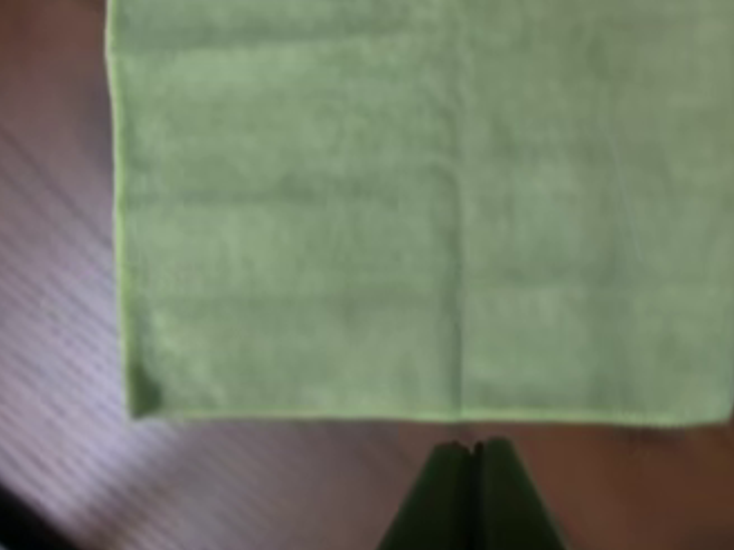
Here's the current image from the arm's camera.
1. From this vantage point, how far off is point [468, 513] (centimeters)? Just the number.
7.2
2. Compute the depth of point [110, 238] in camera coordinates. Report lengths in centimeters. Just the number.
33.5
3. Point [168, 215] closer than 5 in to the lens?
No
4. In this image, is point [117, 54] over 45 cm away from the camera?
No
